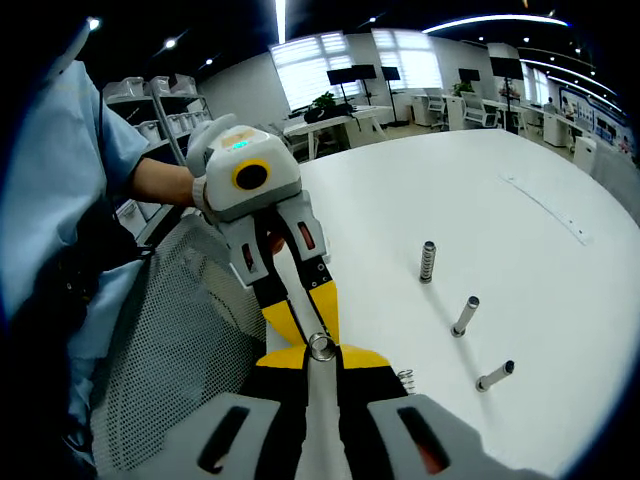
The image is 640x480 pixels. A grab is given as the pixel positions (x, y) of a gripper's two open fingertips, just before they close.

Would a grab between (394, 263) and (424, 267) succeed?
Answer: No

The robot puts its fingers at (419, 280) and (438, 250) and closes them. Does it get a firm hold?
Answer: Yes

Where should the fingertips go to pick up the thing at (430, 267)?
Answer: [[413, 261], [442, 265]]

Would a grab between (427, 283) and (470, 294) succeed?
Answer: No

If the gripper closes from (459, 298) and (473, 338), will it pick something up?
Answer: Yes

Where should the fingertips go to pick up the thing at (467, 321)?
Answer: [[461, 304], [470, 331]]

